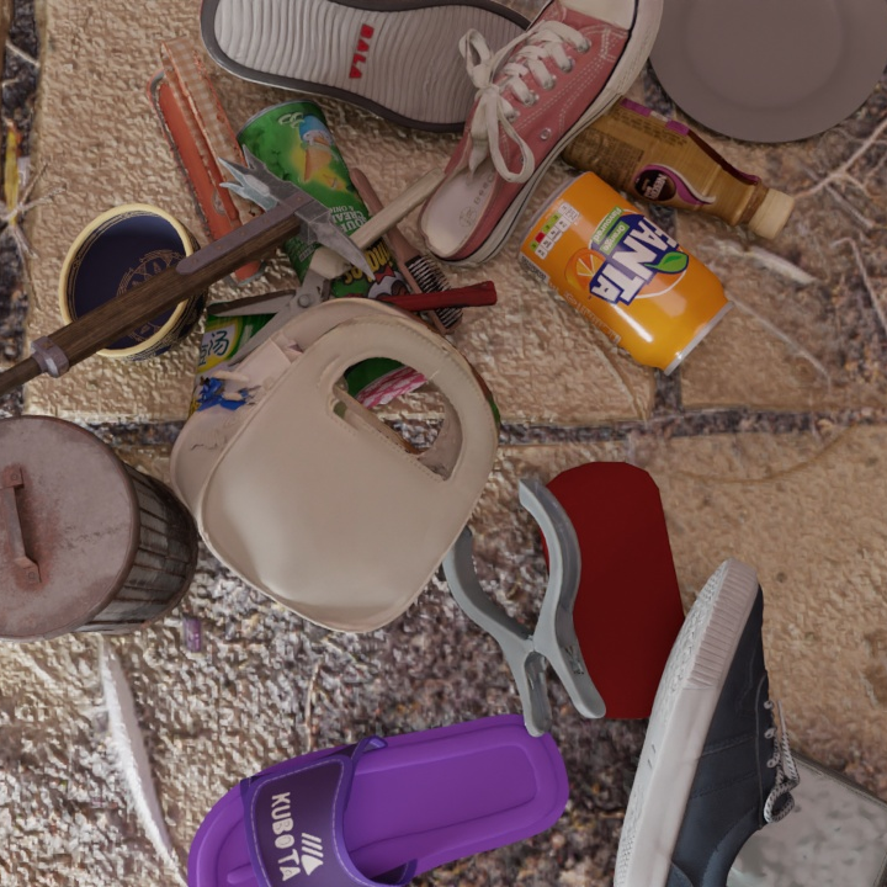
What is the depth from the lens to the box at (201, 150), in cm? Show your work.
Opposite edges: (161, 42), (239, 223)
Real size across the view ≈ 14.7 cm
Apparent size = √((239 − 161)² + (223 − 42)²) = 197 px
Focal length ≈ 1130 px
Distance = focal length × real size ÷ apparent size = 1130 × 14.7 ÷ 197 = 84.3 cm
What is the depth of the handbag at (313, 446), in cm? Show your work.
Opposite edges: (419, 320), (252, 586)
Real size across the view ≈ 20.7 cm
Apparent size = √((419 − 252)² + (586 − 320)²) = 314 px
Distance = focal length × real size ÷ apparent size = 1130 × 20.7 ÷ 314 = 74.5 cm
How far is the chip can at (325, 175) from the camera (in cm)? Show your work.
Opposite edges: (250, 118), (401, 397)
Real size across the view ≈ 23.0 cm
Apparent size = √((401 − 250)² + (397 − 118)²) = 317 px
Distance = focal length × real size ÷ apparent size = 1130 × 23.0 ÷ 317 = 82.0 cm
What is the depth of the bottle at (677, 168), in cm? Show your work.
Opposite edges: (588, 125), (785, 223)
Real size across the view ≈ 15.8 cm
Apparent size = √((785 − 588)² + (223 − 125)²) = 220 px
Distance = focal length × real size ÷ apparent size = 1130 × 15.8 ÷ 220 = 81.2 cm
